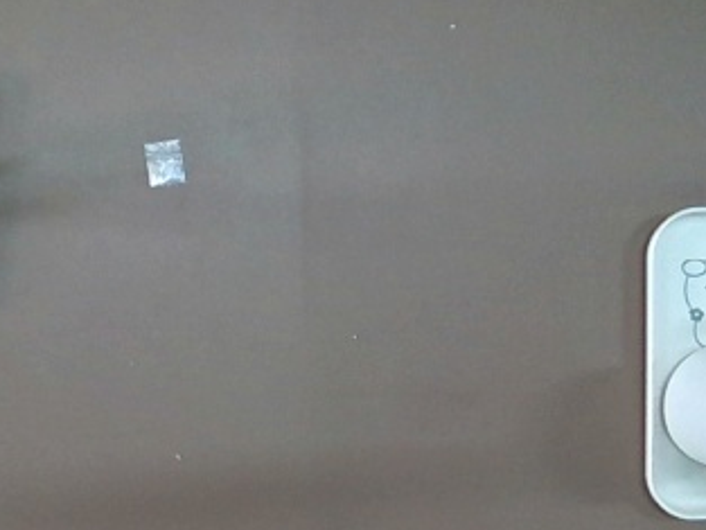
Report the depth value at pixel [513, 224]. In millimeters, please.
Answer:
628 mm.
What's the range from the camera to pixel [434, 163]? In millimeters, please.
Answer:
621 mm.
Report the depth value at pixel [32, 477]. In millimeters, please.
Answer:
573 mm.
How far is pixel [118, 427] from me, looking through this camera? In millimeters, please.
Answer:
583 mm.
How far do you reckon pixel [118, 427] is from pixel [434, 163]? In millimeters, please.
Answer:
284 mm.
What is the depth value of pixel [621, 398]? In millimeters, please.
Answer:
636 mm.
